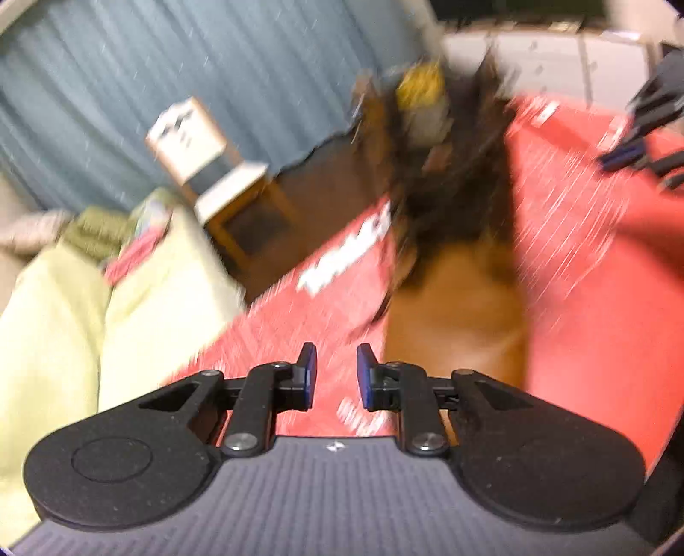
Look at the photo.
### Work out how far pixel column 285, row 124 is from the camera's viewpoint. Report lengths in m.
2.26 m

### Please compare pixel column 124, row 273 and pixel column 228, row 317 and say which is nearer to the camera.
pixel column 228, row 317

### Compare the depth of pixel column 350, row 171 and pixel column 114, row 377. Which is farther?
pixel column 350, row 171

